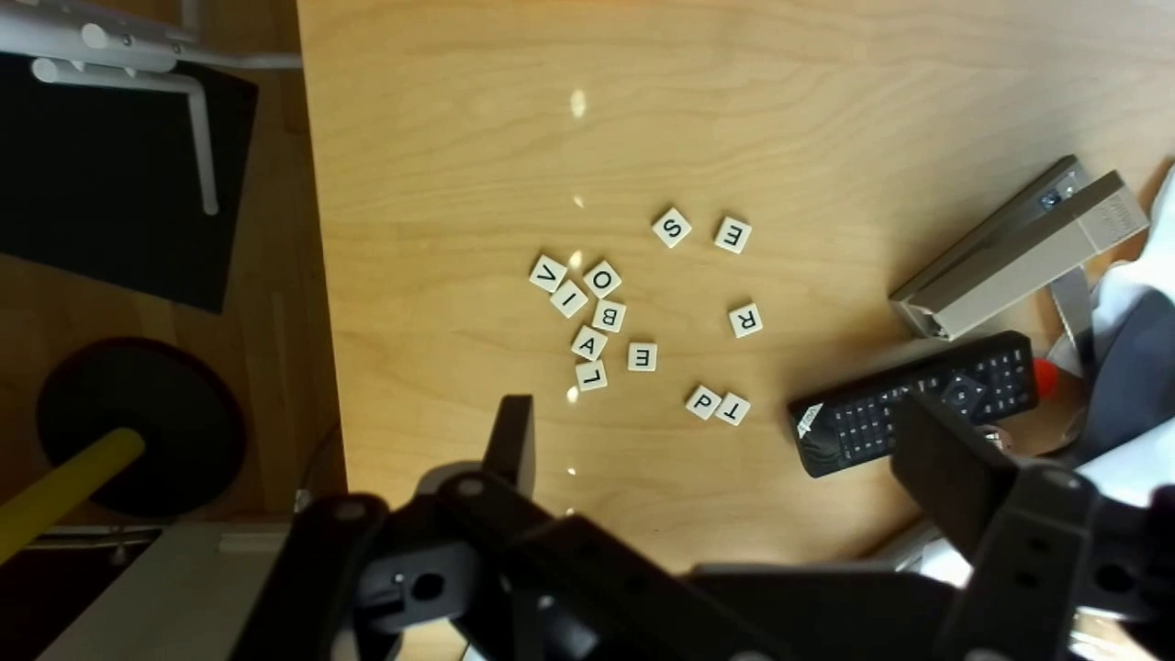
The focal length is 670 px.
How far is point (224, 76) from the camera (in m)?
1.10
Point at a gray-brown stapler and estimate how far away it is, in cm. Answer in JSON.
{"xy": [1019, 256], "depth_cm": 38.7}
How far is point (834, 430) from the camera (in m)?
0.44
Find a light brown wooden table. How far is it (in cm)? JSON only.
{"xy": [442, 166], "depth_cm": 41.0}
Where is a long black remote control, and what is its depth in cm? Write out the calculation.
Location: (880, 419)
Edges: (795, 440), (1032, 365)
Size in the image = √((1032 - 795)² + (440 - 365)²) = 249 px
Real size ≈ 15.2 cm
Depth = focal length × real size / size in the image = 670 × 15.2 / 249 = 40.9 cm
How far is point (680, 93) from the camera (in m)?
0.40
